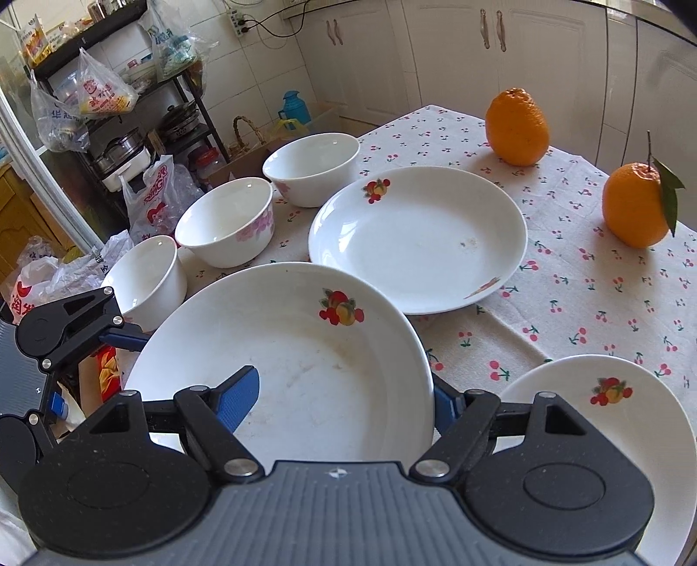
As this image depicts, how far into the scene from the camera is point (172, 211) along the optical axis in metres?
1.105

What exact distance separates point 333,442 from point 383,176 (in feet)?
0.861

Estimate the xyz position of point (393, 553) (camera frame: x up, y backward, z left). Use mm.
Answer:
(-37, -36, -8)

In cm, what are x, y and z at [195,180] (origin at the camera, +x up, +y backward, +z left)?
(56.1, -136.9, 67.5)

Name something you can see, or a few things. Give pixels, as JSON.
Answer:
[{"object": "shelf rack", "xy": [165, 83]}]

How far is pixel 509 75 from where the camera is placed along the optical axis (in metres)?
0.730

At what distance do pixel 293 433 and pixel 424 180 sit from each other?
265mm

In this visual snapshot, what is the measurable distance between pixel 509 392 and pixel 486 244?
0.482 feet

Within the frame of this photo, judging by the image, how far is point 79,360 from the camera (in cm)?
16.3

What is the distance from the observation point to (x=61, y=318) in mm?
163

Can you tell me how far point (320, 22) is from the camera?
1.157 meters

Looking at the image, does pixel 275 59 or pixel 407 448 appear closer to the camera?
pixel 407 448

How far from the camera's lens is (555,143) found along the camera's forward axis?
766 mm

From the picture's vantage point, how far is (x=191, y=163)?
4.560 ft

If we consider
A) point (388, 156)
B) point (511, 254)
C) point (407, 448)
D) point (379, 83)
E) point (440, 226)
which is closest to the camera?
point (407, 448)

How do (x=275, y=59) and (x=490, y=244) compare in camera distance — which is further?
(x=275, y=59)

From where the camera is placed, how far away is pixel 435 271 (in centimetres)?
25.8

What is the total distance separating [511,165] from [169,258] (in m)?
0.402
